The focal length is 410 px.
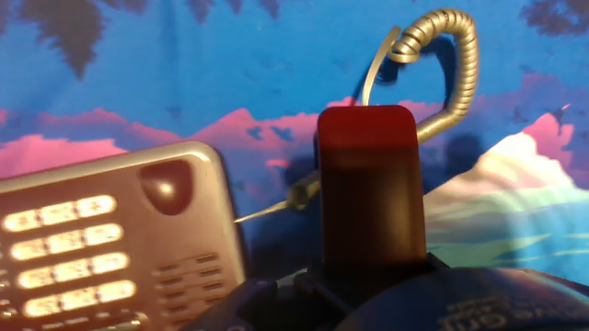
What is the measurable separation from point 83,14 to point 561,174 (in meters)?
0.352

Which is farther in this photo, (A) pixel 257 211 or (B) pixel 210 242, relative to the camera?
(A) pixel 257 211

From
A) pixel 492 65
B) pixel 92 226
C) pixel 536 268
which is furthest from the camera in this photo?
pixel 536 268

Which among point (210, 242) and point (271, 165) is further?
point (271, 165)

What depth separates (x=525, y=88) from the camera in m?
0.295

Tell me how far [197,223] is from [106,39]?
13.4 cm

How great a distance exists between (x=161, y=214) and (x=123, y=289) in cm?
5.2

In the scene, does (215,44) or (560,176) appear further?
(560,176)

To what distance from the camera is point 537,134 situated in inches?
11.89

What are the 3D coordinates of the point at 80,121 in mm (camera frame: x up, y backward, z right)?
(31, -282, -148)

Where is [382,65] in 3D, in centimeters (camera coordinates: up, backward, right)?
(7.0, -28.7, 5.6)

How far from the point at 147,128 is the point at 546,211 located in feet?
0.974

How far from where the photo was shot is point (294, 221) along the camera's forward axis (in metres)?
0.305

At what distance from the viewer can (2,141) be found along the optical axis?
28.2 cm

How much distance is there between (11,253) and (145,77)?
0.459 feet

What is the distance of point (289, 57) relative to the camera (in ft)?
0.926

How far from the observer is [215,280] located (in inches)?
10.52

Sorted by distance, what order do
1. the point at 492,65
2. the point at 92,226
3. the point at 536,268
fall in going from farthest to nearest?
the point at 536,268 > the point at 492,65 > the point at 92,226

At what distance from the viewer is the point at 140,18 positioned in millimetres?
271

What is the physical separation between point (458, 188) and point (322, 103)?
0.119 meters

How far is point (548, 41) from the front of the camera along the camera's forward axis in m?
0.289

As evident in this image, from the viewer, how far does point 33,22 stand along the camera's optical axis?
0.269 metres

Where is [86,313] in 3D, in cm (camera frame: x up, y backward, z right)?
(-9.3, -26.4, -13.5)
